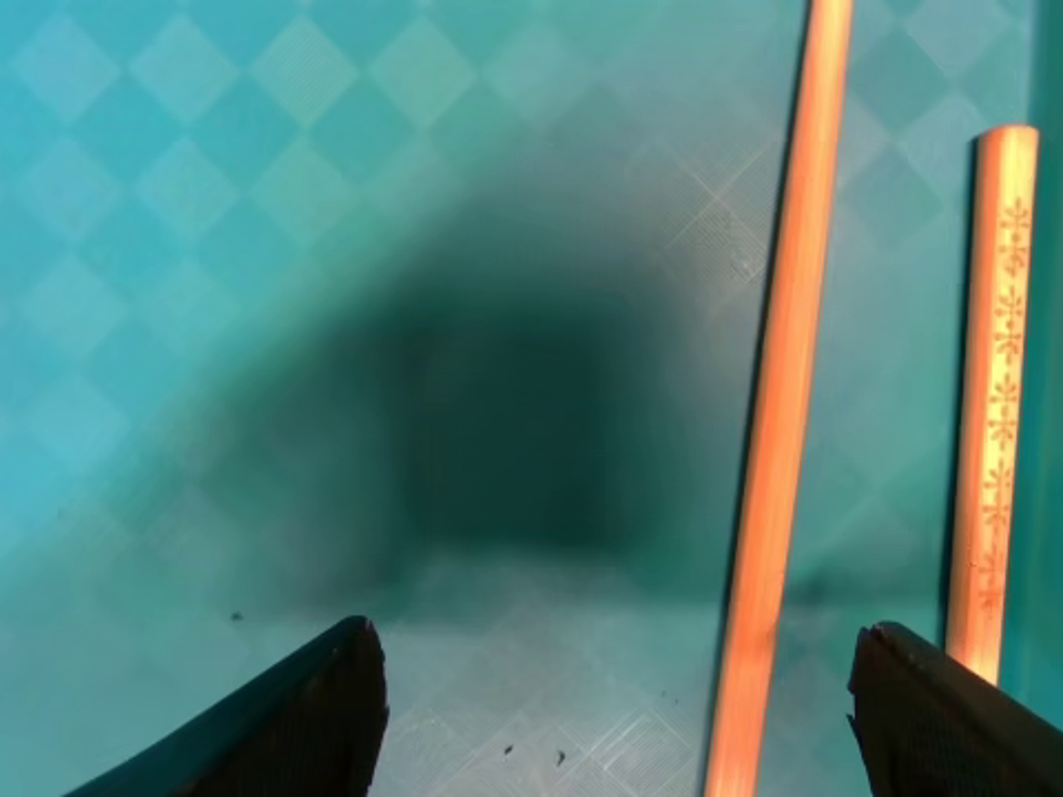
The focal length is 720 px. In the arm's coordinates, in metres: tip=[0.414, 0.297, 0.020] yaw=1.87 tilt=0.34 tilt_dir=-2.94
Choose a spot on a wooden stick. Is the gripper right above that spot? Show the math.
Wooden stick: pixel (1010, 142)
Going straight down, the gripper lands at: (613, 605)
Offset right in the image ~ 0.056 m
Offset up in the image ~ 0.071 m
Image right, in the arm's axes = (cos(yaw), sin(yaw)) = (cos(1.87), sin(1.87)) = (-0.295, 0.956)
Image up, in the arm's axes = (-sin(yaw), cos(yaw)) = (-0.956, -0.295)
Move = offset right * image right + offset up * image up = 0.056 * (-0.295, 0.956) + 0.071 * (-0.956, -0.295) = (-0.084, 0.033) m
Target = tip + move = (0.414, 0.297) + (-0.084, 0.033) = (0.330, 0.330) m
Distance to move = sqrt((-0.084)**2 + 0.033**2) = 0.090 m
Lined up (within 0.02 m)? 0.090 >= 0.02, so no
